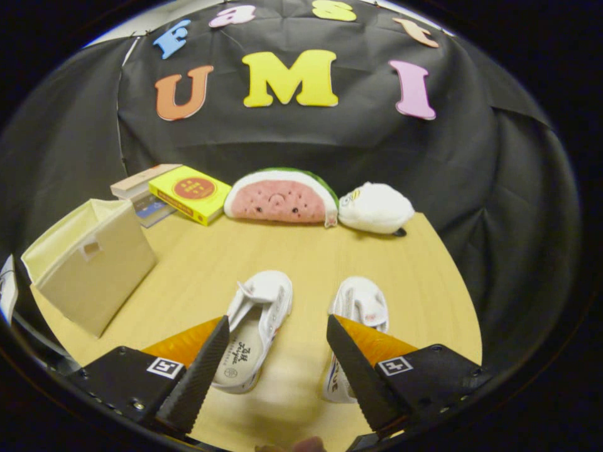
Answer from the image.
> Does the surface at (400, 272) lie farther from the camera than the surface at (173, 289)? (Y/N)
Y
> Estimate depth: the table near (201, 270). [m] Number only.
0.342
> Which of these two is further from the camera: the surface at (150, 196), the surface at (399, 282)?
surface at (150, 196)
